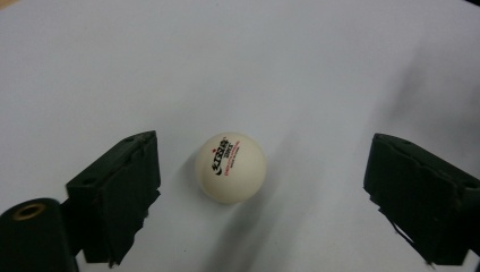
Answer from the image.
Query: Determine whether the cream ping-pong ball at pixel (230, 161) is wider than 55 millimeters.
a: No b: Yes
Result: a
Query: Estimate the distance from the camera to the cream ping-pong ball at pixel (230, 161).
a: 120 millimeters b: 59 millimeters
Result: a
